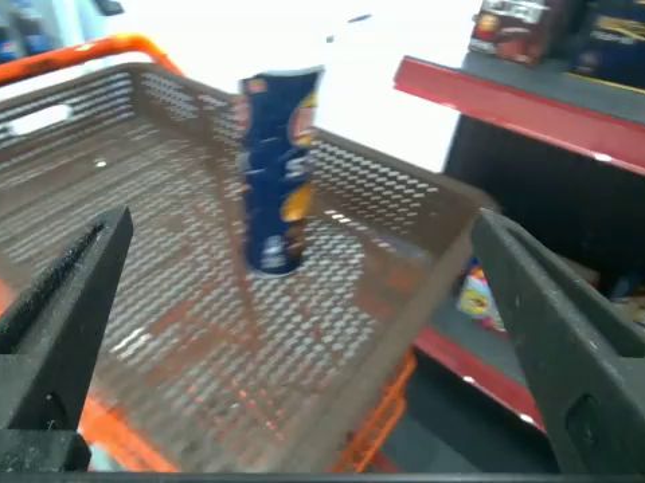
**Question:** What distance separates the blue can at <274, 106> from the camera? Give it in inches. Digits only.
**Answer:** 11.8

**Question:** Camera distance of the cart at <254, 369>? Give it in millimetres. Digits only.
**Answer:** 372

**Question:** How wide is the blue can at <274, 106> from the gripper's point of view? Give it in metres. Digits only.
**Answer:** 0.054

